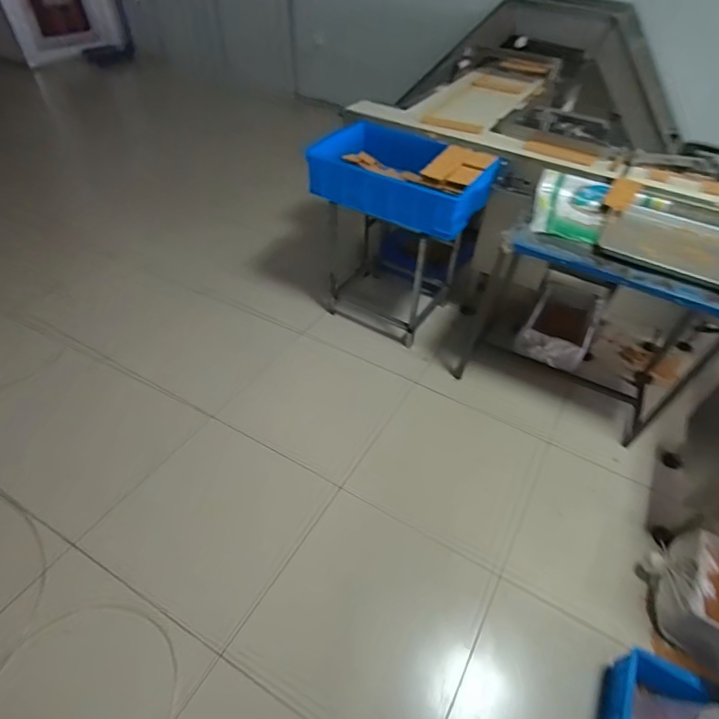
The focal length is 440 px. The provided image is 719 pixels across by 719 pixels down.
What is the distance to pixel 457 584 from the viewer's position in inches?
51.30

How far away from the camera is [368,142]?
1860 millimetres

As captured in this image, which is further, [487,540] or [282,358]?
[282,358]

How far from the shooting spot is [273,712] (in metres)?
1.098

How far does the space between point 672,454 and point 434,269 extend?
1244 mm

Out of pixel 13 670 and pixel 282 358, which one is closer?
pixel 13 670

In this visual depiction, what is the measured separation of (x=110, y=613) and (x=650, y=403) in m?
1.936

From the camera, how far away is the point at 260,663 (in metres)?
1.168

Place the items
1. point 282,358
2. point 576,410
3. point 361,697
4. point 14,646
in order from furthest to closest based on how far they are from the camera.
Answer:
point 282,358
point 576,410
point 14,646
point 361,697

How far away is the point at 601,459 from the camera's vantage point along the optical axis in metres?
1.669

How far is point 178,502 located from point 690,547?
5.458ft

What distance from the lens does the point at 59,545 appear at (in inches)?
59.37

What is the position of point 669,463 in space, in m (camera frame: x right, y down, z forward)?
(1.149, 0.389, 1.526)

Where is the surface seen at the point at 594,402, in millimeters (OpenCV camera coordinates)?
(968, 181, 1730)

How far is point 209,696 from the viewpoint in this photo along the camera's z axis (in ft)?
3.672

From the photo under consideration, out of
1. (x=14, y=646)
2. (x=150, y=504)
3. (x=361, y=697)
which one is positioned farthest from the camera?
(x=150, y=504)

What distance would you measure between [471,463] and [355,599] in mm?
635

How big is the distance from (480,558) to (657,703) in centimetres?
54.5

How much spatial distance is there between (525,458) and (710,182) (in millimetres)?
1180

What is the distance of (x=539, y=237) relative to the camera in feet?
4.433

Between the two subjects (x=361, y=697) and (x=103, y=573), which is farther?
(x=103, y=573)

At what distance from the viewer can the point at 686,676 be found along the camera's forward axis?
96.9cm

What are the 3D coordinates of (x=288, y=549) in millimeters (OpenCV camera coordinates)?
(-226, 623, 1396)
